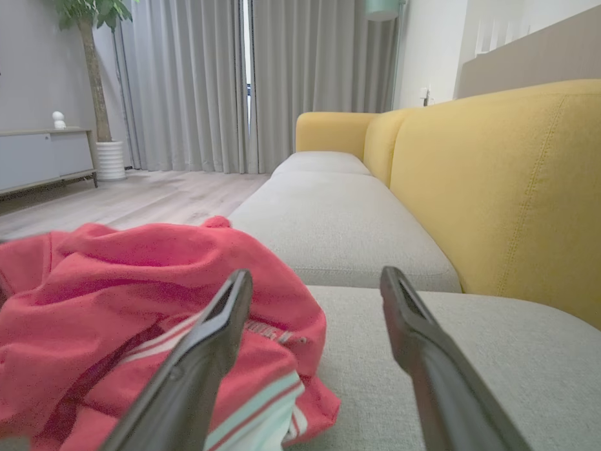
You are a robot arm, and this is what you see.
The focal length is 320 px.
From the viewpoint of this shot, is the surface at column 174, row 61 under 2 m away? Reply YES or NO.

NO.

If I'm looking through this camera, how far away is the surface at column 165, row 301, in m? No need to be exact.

0.18

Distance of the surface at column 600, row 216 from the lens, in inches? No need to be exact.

18

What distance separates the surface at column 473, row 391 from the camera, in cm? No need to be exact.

6

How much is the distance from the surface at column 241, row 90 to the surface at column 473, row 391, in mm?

3823

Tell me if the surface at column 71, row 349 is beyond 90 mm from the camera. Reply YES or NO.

YES.

